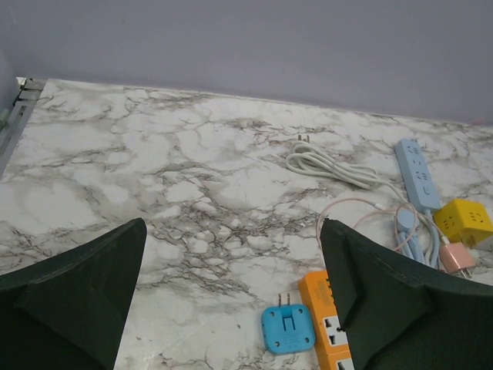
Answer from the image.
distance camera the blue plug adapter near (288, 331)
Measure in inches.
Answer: roughly 15.1 inches
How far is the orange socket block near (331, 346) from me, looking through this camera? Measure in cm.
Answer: roughly 36.8 centimeters
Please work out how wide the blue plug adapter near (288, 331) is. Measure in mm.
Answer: roughly 66 millimeters
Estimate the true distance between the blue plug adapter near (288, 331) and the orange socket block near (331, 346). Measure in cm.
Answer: roughly 5.5 centimeters
